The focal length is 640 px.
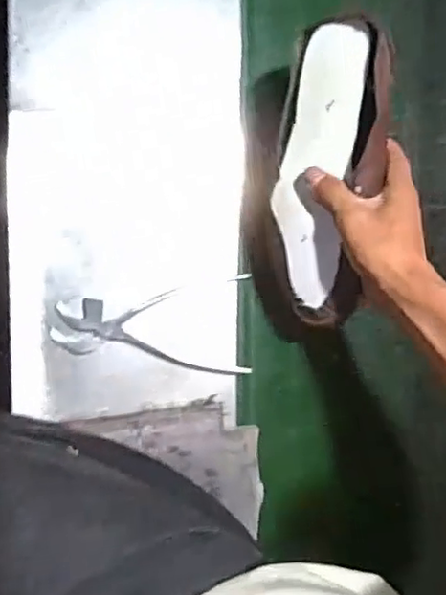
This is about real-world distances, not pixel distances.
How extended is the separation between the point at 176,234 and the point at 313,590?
34.0cm

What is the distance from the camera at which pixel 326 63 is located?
0.575m

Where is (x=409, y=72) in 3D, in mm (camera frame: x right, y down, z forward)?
(190, -233, 702)

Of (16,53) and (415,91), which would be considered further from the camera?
(415,91)

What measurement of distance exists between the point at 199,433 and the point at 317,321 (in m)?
0.153

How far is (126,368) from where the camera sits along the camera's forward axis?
1.991ft

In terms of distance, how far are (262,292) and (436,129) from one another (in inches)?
10.05

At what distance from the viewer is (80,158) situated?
59.9cm

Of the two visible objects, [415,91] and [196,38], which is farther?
[415,91]

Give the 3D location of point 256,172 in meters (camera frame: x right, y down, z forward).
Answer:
(0.032, -0.127, 0.669)

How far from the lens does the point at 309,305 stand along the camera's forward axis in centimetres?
60.1

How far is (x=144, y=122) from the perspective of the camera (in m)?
0.623

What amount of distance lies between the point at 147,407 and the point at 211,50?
352 mm

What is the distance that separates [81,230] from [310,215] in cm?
21.2

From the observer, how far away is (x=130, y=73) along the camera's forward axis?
61.9cm

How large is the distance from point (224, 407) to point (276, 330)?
108 mm

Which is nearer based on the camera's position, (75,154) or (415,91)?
(75,154)

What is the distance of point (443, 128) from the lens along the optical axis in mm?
715

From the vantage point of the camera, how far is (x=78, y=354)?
59.2 centimetres

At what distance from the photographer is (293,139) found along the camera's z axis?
1.941 ft

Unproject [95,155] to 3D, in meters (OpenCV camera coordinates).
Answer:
(-0.125, -0.135, 0.605)
